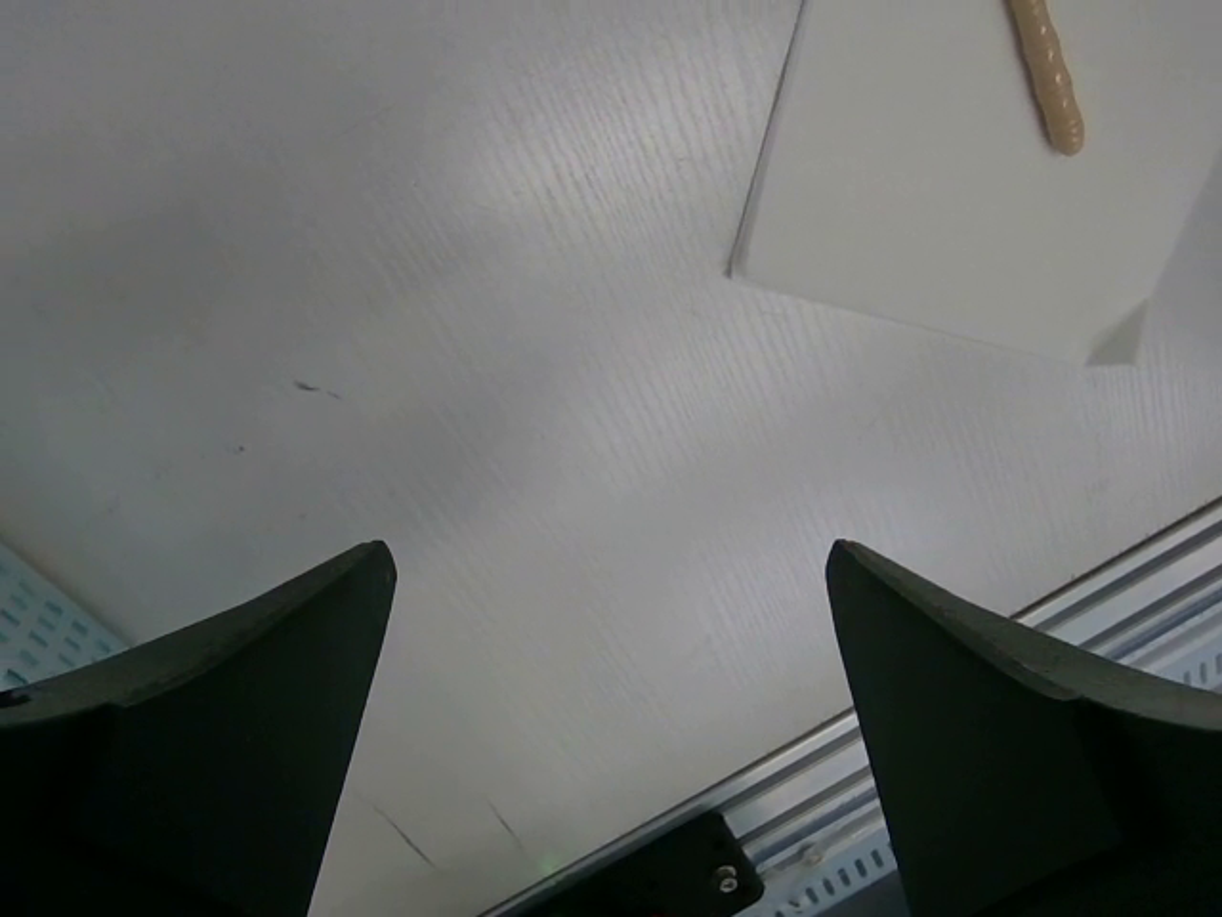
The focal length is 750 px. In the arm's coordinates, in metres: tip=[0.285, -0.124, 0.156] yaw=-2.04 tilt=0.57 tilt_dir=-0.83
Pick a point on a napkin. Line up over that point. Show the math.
Napkin: at (955, 191)
Spot straight below the gripper: (528, 387)
Offset right in the picture ≈ 0.167 m
Offset up in the picture ≈ 0.068 m
Picture right, in the arm's axes = (cos(yaw), sin(yaw)) = (cos(-2.04), sin(-2.04)) = (-0.452, -0.892)
Picture up, in the arm's axes = (-sin(yaw), cos(yaw)) = (0.892, -0.452)
Move = offset right × picture right + offset up × picture up = 0.167 × (-0.452, -0.892) + 0.068 × (0.892, -0.452) = (-0.015, -0.180) m
Goal = tip + move = (0.285, -0.124) + (-0.015, -0.180) = (0.270, -0.304) m
Length of the move = √((-0.015)² + (-0.180)²) = 0.181 m
Lined up already (within 0.02 m)? 0.181 ≥ 0.02, so no
